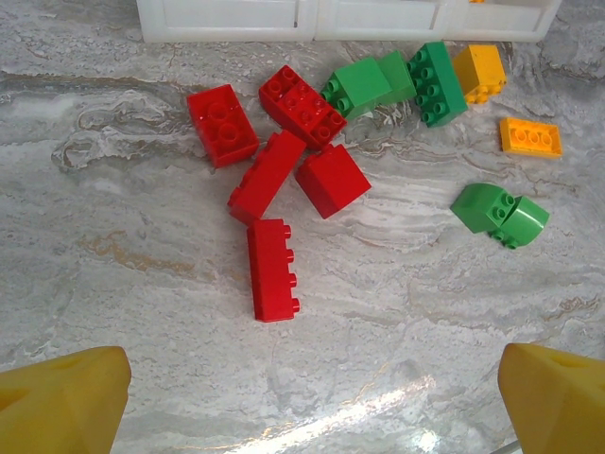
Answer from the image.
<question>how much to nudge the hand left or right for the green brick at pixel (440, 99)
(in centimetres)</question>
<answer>10.6 centimetres to the right</answer>
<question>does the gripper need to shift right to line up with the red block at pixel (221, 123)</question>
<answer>nope</answer>
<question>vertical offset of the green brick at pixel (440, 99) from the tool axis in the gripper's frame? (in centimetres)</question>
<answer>3.5 centimetres up</answer>
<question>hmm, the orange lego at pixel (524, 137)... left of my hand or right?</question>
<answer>right</answer>
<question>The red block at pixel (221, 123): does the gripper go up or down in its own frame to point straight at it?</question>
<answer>up</answer>
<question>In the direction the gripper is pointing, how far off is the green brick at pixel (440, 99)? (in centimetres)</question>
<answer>around 25.4 centimetres</answer>
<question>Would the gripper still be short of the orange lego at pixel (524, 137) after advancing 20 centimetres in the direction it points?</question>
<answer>yep</answer>
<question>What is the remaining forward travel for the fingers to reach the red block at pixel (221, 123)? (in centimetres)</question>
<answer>around 18.7 centimetres</answer>
